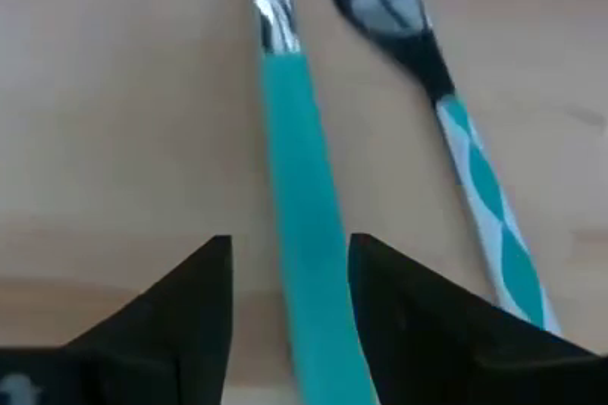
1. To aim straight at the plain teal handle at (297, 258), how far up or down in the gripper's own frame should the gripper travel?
down: 8 mm
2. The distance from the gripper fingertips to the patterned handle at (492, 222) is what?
65 mm
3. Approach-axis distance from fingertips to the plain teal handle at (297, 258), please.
13 mm
